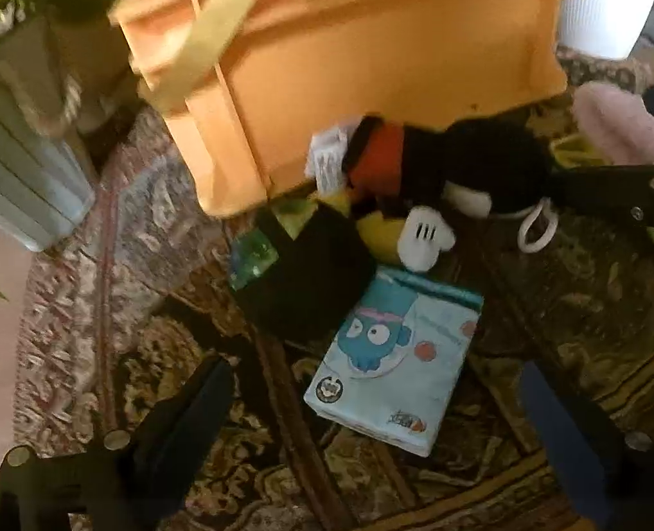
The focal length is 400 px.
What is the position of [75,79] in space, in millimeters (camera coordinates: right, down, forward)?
(-197, -136, 231)

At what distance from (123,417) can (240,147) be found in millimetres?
159

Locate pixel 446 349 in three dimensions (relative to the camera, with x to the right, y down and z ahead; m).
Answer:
(0.045, 0.033, 0.144)

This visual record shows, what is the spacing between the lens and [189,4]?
0.132 meters

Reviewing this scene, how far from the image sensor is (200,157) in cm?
22.2

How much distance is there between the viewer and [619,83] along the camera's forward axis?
268 millimetres

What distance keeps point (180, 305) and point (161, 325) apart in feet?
0.052

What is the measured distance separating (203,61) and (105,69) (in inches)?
11.28

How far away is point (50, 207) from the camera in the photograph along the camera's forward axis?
9.94 inches

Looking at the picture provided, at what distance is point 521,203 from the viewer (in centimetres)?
16.9

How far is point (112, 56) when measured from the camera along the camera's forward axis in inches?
13.06

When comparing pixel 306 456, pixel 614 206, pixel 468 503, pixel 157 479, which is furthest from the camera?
pixel 306 456

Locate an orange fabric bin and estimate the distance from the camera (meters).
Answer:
(368, 52), 0.193 meters

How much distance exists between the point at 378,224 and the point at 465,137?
0.200ft

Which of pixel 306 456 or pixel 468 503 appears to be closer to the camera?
pixel 468 503

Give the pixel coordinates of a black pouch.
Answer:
(303, 271)

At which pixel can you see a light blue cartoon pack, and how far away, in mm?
[399,362], 145 mm

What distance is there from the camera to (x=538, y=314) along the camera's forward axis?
0.170 meters

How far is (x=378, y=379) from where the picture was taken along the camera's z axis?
0.469ft

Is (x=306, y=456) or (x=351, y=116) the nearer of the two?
(x=306, y=456)

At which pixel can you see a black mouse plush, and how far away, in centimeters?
(444,174), 17.6 centimeters
